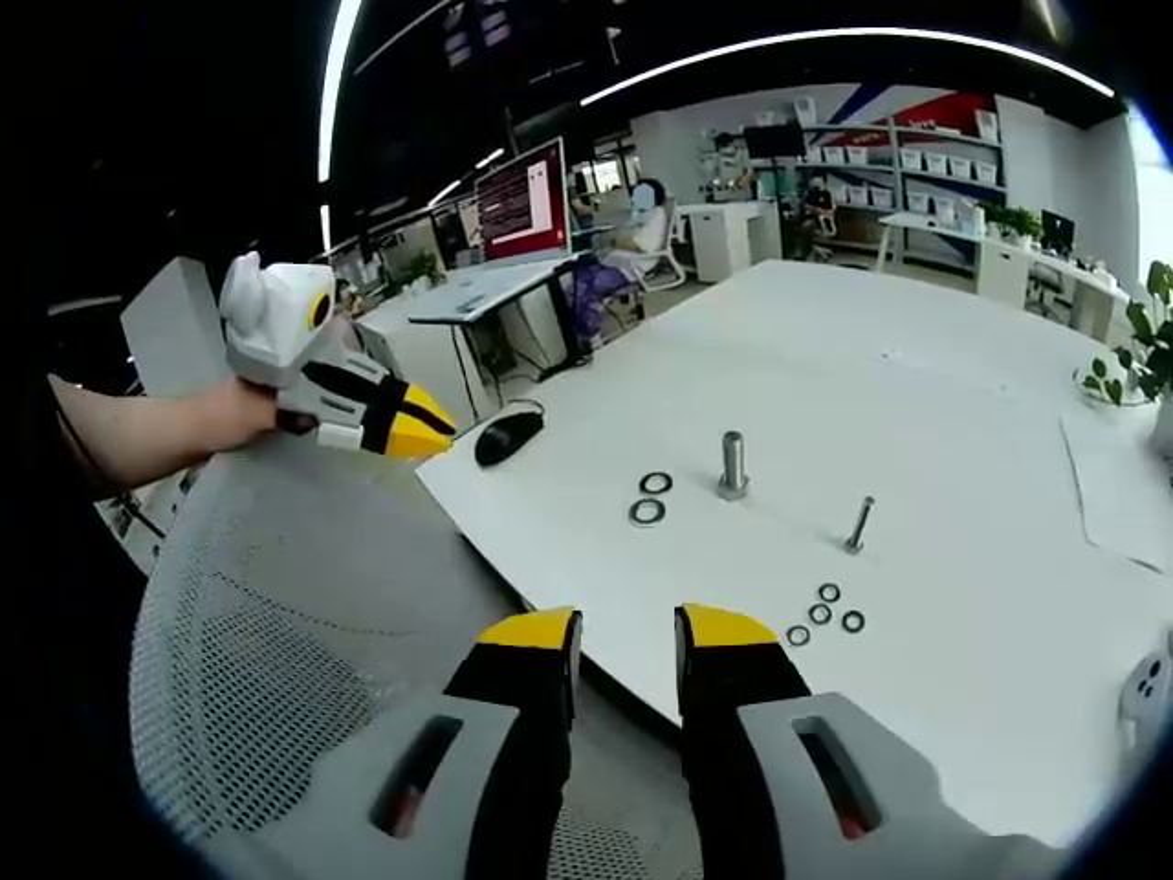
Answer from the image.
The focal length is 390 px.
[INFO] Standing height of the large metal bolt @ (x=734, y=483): 2.6 inches
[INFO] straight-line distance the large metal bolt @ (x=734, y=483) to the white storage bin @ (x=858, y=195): 215.3 inches
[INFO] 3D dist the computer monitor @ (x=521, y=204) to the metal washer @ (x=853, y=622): 34.7 inches
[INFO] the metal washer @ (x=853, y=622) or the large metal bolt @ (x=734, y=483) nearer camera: the metal washer
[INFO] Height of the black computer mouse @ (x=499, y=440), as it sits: 0.9 inches
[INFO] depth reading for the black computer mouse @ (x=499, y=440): 20.1 inches
